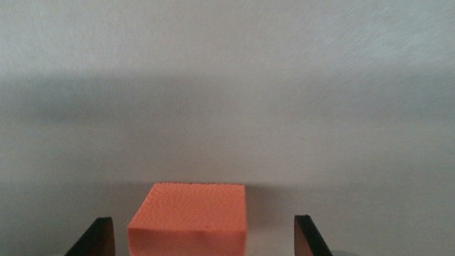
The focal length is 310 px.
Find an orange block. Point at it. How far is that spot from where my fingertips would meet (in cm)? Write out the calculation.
Where the fingertips would meet: at (204, 220), depth ≈ 16.4 cm
Orange block: at (188, 228), depth ≈ 13.6 cm
Ahead = object depth - fingertip depth = 13.6 - 16.4 = -2.8 cm
Right of the fingertips ≈ -0.5 cm
Down from the fingertips ≈ -0.7 cm
Total distance = √(ahead² + right² + down²) = √((-2.8)² + (-0.5)² + (-0.7)²) = 2.9 cm
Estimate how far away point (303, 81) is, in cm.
17.9
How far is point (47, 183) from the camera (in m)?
0.188
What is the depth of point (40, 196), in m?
0.190
